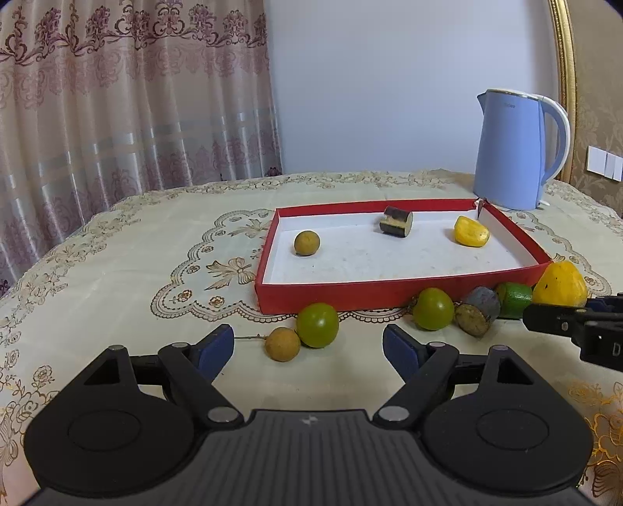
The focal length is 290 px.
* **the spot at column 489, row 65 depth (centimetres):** 79.3
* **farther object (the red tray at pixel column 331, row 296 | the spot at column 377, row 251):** spot at column 377, row 251
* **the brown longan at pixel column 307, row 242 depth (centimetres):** 33.6
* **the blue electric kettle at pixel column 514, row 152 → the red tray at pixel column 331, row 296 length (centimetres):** 46.3
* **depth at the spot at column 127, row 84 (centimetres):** 67.0
